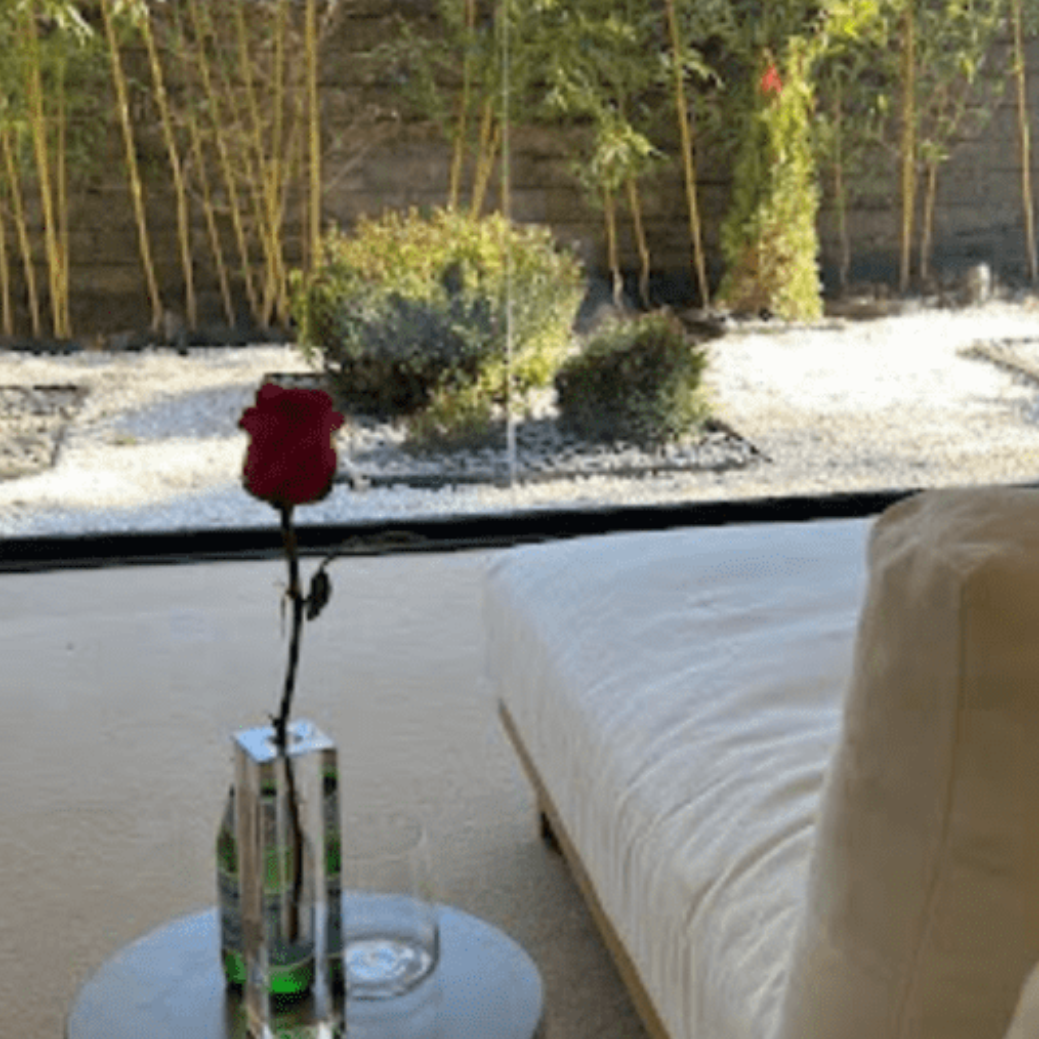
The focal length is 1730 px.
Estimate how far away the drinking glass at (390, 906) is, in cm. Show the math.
Edge pixels: (391, 813), (390, 997)
True span: about 14.3 cm
Span in the image = sqrt((391 - 390)^2 + (997 - 813)^2) = 184 px
Depth = focal length * true span / span in the image = 1730 * 14.3 / 184 = 134.5 cm
